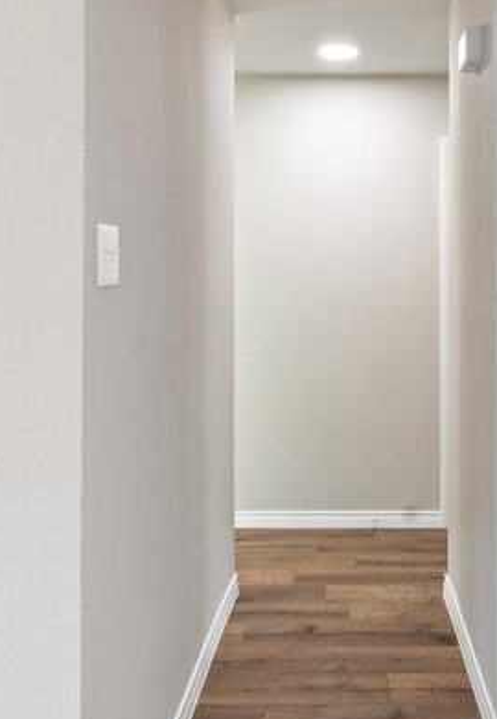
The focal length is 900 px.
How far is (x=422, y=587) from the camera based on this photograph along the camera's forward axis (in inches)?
151

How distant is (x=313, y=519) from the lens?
4851mm

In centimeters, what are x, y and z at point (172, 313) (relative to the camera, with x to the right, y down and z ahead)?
(-20, -13, 247)

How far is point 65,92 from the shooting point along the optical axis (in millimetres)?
1615

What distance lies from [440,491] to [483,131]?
8.67 ft

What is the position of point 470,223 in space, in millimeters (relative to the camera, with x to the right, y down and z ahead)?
(726, -446, 2847)

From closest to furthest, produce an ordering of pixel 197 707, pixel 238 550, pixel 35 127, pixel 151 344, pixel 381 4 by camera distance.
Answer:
pixel 35 127 → pixel 151 344 → pixel 197 707 → pixel 381 4 → pixel 238 550

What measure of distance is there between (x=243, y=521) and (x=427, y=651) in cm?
186

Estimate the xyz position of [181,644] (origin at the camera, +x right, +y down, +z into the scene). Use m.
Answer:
(-0.18, 0.81, 2.65)

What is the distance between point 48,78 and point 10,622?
0.97 m

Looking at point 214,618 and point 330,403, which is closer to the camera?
point 214,618

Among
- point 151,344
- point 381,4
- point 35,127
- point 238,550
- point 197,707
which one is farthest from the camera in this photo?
point 238,550

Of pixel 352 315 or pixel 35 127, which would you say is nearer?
pixel 35 127

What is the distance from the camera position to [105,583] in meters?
1.84

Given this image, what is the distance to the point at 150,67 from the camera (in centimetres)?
214

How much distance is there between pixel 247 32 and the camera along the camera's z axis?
393 cm

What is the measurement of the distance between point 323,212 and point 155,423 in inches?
109

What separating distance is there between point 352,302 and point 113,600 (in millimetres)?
3092

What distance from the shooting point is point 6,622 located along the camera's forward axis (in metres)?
1.69

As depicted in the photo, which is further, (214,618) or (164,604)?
(214,618)

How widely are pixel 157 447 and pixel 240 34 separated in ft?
7.81

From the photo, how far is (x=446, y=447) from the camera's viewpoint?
15.1ft

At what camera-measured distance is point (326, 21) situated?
374cm
